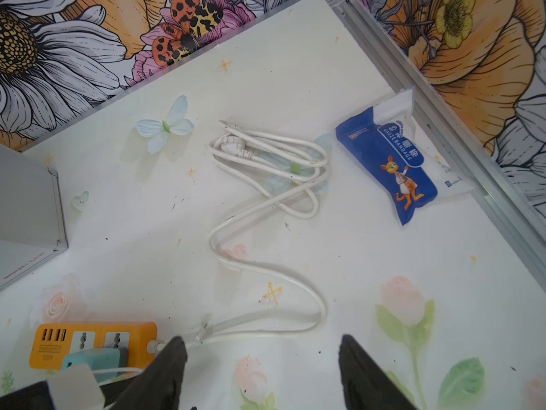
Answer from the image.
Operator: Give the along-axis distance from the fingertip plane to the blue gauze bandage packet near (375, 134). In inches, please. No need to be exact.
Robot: about 9 in
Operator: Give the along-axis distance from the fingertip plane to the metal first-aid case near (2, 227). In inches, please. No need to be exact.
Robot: about 8 in
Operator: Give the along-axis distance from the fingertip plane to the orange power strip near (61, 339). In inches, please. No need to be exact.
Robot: about 5 in
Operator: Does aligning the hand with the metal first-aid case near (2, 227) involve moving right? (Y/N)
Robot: N
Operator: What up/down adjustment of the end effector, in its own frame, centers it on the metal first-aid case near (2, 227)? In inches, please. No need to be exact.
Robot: 2 in down
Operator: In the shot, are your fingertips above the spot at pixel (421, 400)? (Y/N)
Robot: Y
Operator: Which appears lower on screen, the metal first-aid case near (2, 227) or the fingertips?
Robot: the fingertips
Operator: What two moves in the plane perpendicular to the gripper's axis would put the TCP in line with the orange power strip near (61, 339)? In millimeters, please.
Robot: 260 mm to the left, 178 mm down
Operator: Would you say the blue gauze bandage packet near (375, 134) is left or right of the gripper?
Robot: right
